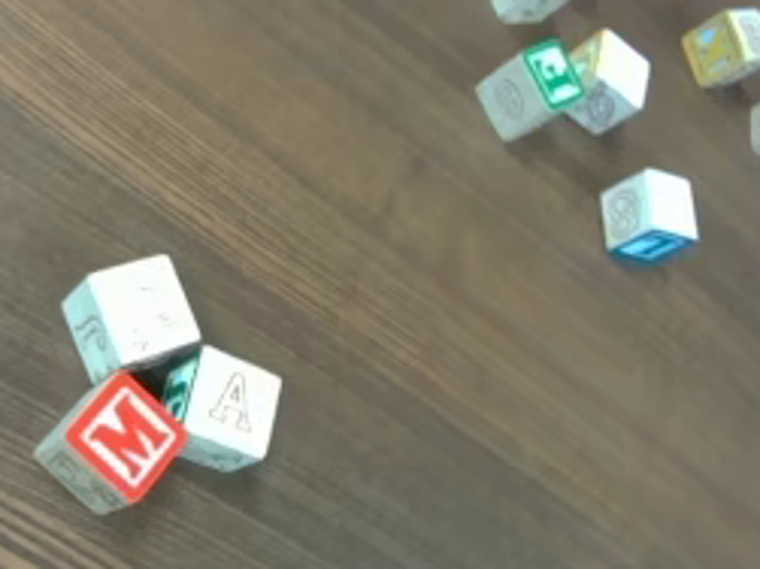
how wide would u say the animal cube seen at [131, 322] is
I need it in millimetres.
38
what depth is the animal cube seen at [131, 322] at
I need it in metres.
0.30
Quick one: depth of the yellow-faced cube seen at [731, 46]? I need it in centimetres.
50
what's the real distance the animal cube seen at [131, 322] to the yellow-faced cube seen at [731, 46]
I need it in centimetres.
39
